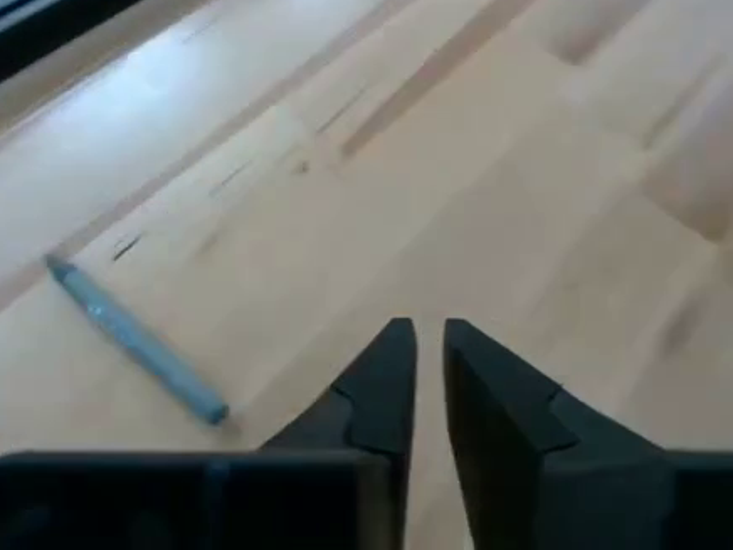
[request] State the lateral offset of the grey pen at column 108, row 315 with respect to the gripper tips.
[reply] Best guess: 10.9 cm to the left.
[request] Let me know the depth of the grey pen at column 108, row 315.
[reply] That's 19.1 cm.
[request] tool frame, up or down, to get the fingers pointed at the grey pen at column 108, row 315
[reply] Move down.
